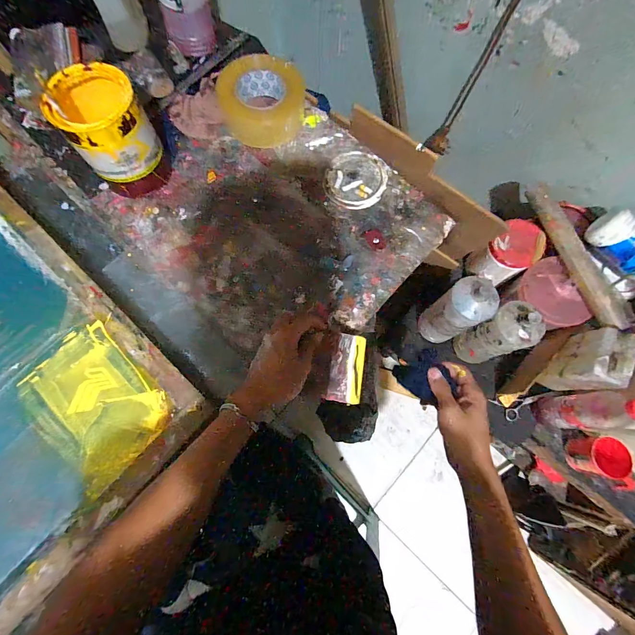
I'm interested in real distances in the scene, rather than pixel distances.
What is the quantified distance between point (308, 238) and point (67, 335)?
372 millimetres

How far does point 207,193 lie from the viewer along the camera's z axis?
537 millimetres

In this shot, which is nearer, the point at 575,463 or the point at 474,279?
the point at 474,279

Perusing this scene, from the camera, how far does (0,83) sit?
588 mm

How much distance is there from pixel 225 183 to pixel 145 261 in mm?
181

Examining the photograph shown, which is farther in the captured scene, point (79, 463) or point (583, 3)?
point (583, 3)

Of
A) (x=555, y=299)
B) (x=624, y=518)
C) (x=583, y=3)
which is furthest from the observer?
(x=624, y=518)

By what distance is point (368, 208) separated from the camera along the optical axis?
20.67 inches

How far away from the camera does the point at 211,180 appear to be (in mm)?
542

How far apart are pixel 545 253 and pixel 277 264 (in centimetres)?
51.8

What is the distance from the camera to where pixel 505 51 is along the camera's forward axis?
22.33 inches

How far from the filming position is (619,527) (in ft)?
2.359

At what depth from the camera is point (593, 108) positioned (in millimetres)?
549

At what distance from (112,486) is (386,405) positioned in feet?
2.676

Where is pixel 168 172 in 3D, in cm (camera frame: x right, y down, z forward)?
(-24.5, -23.9, 54.0)

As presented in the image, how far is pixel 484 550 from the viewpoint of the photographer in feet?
1.153

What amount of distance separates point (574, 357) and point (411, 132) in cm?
59.9

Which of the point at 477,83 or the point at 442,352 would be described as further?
the point at 442,352

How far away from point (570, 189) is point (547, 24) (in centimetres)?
29.4

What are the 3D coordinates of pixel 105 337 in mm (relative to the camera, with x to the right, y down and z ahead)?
(-299, 29, 464)

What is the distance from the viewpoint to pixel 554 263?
621 millimetres

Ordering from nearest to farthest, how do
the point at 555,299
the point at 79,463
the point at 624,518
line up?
the point at 79,463 < the point at 555,299 < the point at 624,518

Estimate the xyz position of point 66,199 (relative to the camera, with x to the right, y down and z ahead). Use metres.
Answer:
(-0.402, -0.189, 0.526)
